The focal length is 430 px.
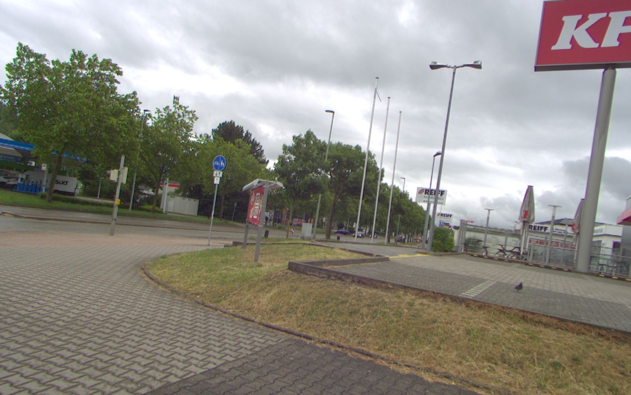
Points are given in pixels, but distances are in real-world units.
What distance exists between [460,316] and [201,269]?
4.94m

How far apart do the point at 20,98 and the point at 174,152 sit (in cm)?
1375

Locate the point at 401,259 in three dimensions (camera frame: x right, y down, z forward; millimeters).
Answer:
(2458, 1713, 12175)

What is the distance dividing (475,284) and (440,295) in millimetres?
3147

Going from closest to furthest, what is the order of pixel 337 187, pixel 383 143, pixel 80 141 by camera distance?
pixel 383 143, pixel 80 141, pixel 337 187

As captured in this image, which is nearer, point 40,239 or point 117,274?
point 117,274

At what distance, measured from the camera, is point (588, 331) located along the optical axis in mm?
4867

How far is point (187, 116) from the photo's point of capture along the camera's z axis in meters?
47.3

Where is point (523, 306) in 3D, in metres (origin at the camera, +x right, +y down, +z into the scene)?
(3.08, 1.55, 6.30)

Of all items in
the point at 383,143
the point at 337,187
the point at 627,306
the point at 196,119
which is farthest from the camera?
the point at 196,119

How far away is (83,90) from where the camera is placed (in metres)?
33.6

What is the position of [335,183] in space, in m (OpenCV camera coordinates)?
(1.77, -1.18, 38.25)

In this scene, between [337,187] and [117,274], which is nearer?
[117,274]

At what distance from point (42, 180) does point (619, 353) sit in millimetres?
56578

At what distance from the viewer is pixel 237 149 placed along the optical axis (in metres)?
59.3

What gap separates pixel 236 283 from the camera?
22.7ft

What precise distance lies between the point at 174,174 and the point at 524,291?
134 ft

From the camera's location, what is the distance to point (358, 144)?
3865cm

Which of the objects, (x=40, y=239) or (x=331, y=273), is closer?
(x=331, y=273)

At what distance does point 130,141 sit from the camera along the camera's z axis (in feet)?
116

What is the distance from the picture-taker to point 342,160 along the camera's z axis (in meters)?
34.8

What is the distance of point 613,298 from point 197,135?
46.3m

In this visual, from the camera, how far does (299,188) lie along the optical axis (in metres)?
28.6
